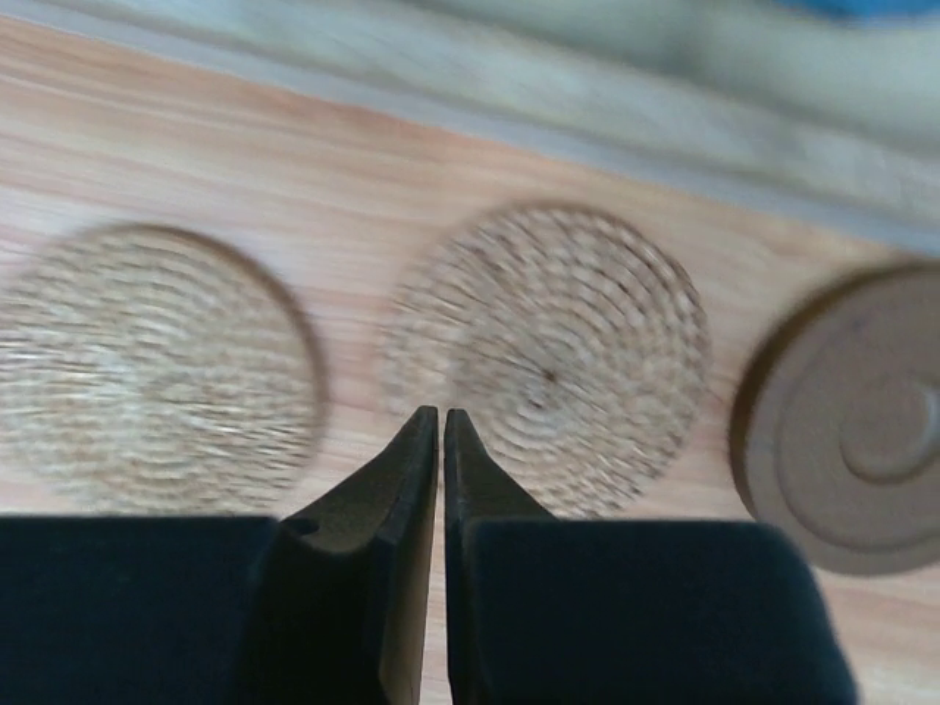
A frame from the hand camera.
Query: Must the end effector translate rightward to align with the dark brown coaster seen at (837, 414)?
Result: Yes
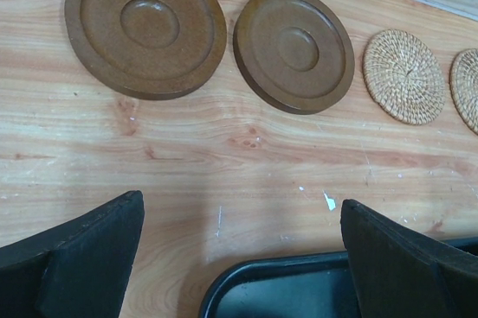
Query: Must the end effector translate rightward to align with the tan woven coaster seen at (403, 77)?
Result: Yes
